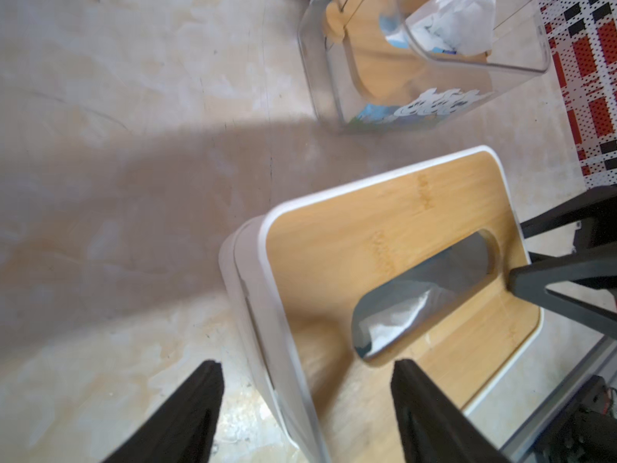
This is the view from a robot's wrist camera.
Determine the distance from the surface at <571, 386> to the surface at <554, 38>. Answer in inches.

23.9 inches

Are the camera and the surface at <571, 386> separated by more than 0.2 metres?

yes

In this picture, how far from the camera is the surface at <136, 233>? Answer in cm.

16.5 centimetres

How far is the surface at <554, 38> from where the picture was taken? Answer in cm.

52.9 centimetres

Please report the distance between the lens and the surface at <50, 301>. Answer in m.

0.143 metres

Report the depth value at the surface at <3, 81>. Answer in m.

0.144 metres

